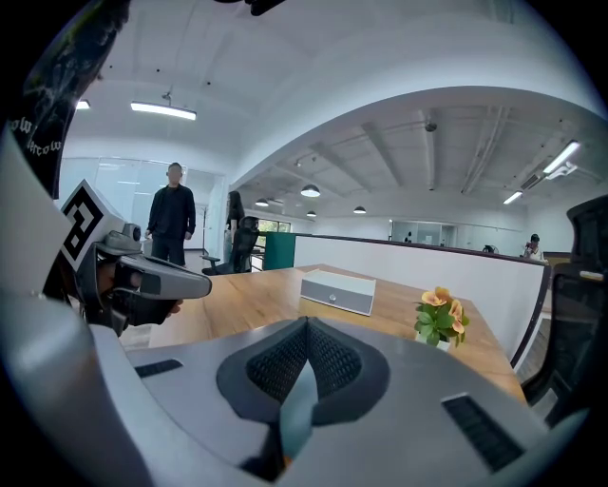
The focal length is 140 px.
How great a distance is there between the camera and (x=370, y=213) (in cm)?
370.4

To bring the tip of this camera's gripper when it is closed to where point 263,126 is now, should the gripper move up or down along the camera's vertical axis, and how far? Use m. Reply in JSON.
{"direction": "up", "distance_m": 1.830}

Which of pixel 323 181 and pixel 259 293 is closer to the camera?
pixel 259 293

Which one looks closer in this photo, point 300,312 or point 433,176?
point 300,312

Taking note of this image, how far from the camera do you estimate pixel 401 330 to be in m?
0.298

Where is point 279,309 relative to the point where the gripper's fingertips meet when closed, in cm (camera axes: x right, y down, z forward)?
(-7.6, 12.1, 26.4)

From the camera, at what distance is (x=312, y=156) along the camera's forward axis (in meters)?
2.653

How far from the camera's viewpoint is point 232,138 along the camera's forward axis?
227.1 cm

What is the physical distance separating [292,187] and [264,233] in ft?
8.992

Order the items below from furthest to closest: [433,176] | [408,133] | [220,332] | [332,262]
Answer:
[433,176], [408,133], [332,262], [220,332]

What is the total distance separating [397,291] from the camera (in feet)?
1.879

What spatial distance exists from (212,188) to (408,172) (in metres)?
4.523

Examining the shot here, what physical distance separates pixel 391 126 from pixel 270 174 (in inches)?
109.95

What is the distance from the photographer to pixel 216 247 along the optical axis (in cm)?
266.3

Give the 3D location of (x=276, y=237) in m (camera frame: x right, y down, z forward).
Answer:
(-0.342, -0.092, 1.453)

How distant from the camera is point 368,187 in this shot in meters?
3.541

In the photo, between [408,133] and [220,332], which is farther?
[408,133]

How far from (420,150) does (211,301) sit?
3.353 m

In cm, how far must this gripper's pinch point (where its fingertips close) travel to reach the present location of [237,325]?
25.8

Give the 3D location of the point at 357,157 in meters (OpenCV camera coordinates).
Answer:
(0.974, -1.822, 2.589)

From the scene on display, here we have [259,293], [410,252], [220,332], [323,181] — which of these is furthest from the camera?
[323,181]

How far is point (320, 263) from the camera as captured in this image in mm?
1024

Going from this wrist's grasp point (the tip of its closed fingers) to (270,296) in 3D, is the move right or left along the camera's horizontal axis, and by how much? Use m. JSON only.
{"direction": "left", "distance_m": 0.122}

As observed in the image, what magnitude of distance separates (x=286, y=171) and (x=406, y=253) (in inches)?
126.84

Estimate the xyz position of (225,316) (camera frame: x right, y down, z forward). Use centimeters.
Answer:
(-20.4, 16.9, 29.8)

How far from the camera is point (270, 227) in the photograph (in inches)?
146.21

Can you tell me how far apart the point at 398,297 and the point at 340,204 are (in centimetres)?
404.7
